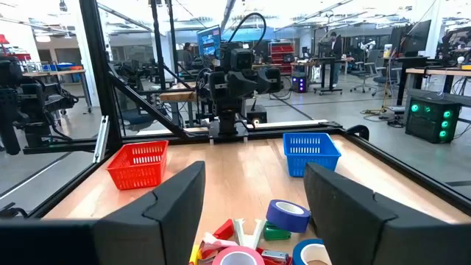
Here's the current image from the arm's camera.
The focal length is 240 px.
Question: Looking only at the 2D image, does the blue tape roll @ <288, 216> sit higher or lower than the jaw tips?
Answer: lower

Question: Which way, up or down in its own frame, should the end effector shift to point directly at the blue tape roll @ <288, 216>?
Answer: down

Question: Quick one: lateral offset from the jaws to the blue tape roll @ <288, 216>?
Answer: 6.6 cm right

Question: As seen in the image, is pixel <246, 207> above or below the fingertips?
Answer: below

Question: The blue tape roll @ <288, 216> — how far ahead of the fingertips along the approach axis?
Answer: 17.8 cm

